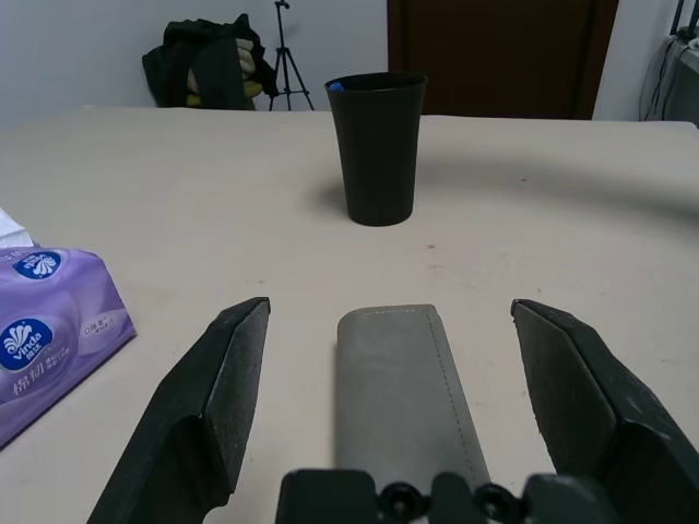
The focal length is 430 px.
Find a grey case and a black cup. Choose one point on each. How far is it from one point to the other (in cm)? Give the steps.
Grey case: at (399, 394), depth ≈ 18.8 cm
Black cup: at (377, 147), depth ≈ 33.7 cm
Gap across the image ≈ 15.0 cm
Depth gap = 33.7 − 18.8 = 14.9 cm
Total distance = √(gap across the image² + depth gap²) = √(15.0² + 14.9²) = 21.1 cm
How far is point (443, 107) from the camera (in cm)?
215.5
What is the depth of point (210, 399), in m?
0.08
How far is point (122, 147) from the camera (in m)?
0.68
